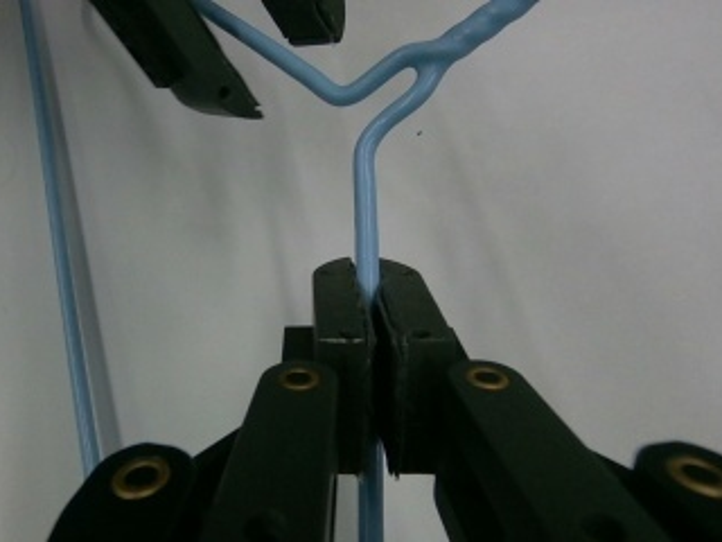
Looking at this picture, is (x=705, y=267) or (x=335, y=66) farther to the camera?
(x=335, y=66)

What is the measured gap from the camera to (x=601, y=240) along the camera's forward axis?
0.168 meters

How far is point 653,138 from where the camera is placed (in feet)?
0.625

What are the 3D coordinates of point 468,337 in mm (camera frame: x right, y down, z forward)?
(31, 20, 148)

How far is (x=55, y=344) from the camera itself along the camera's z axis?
5.23 inches

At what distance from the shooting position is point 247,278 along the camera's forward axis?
14.8cm

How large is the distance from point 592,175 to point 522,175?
0.025 m

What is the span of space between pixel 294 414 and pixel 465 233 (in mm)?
114

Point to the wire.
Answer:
(362, 193)

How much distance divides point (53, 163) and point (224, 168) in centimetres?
5.8

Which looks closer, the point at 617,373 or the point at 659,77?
the point at 617,373

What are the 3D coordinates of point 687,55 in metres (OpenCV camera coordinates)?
(0.133, -0.089, 0.213)

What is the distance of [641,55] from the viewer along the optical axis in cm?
21.0

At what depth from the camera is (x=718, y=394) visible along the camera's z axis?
0.150 m

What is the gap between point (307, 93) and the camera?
182mm

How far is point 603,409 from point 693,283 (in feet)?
0.184

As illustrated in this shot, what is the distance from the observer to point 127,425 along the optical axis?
126mm

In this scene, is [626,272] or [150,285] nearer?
[150,285]
